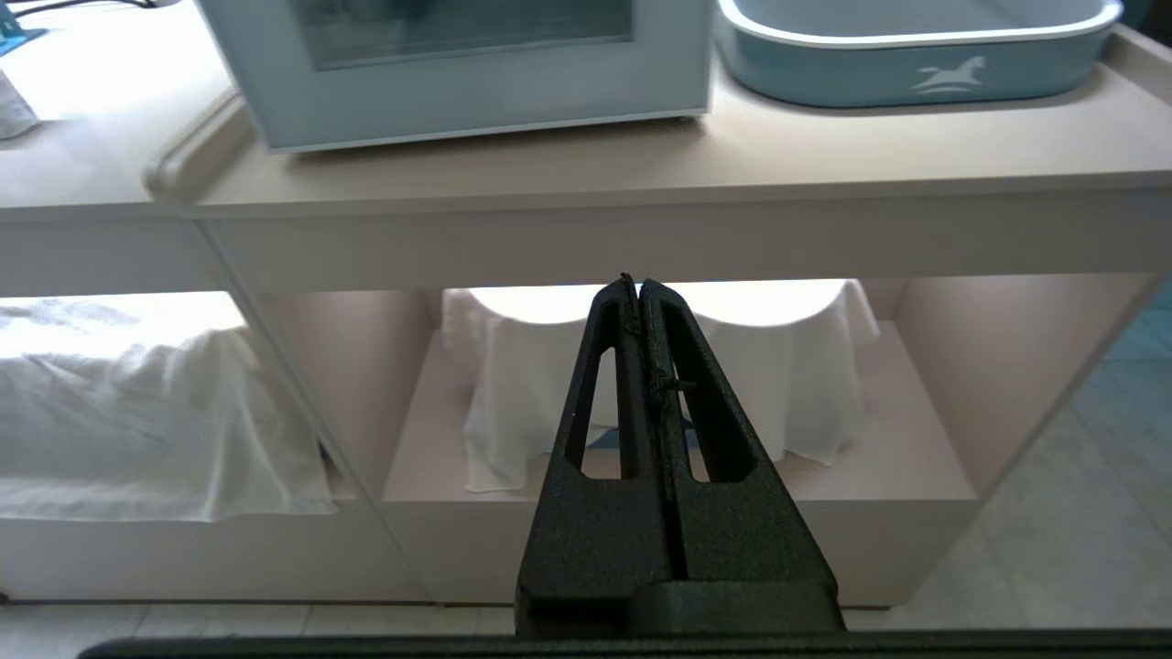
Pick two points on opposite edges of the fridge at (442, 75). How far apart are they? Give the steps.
Physical size ≈ 37.6 cm
Edge pixels: (231, 75), (710, 75)
Size in the image = 710 − 231 = 479 px
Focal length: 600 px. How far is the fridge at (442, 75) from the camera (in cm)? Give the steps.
Depth = focal length × physical size / size in the image = 600 × 37.6 / 479 = 47.1 cm
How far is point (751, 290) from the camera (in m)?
0.726
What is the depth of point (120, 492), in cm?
86.5
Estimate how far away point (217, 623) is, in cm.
110.5
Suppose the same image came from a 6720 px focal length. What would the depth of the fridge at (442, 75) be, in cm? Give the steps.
Depth = focal length × physical size / size in the image = 6720 × 37.6 / 479 = 527.5 cm
